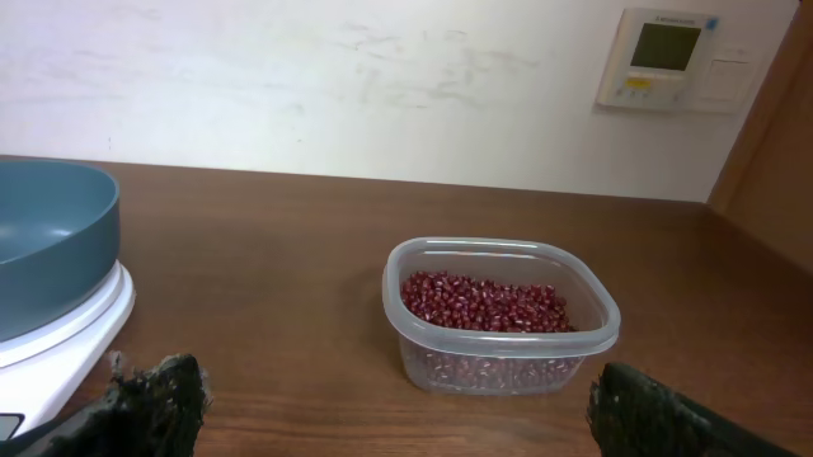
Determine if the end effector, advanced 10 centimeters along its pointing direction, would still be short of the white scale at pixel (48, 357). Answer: Yep
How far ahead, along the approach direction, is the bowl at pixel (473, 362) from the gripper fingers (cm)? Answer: 13.4 centimeters
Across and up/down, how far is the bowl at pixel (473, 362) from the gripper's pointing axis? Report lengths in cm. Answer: 4.4 centimeters to the right, 11.8 centimeters down
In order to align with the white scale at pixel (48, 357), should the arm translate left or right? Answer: Left
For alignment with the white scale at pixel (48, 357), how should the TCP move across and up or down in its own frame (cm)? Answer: 22.9 centimeters to the left, 11.4 centimeters down
